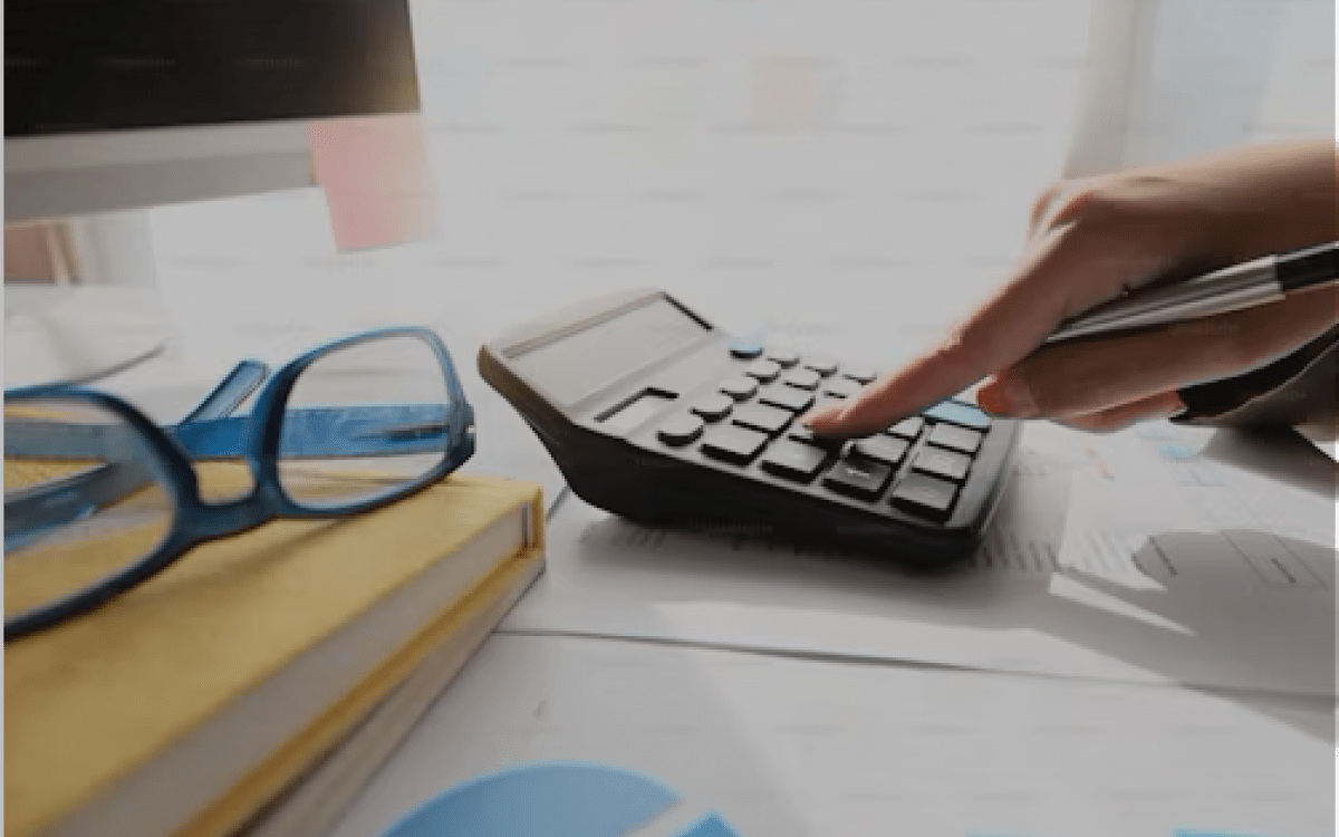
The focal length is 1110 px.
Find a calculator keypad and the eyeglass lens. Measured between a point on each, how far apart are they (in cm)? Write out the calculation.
Calculator keypad: pixel (831, 463), depth ~ 30.7 cm
Eyeglass lens: pixel (364, 422), depth ~ 29.6 cm
Difference across the image ~ 12.7 cm
Depth difference = 30.7 - 29.6 = 1.1 cm
Total distance = sqrt(difference across the image**2 + depth difference**2) = sqrt(12.7**2 + 1.1**2) = 12.7 cm
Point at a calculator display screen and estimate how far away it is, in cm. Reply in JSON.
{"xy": [607, 349], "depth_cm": 35.4}
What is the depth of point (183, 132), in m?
0.28
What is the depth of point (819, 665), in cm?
25.0
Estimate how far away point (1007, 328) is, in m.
0.29
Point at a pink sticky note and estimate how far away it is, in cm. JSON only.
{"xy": [374, 179], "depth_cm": 52.3}
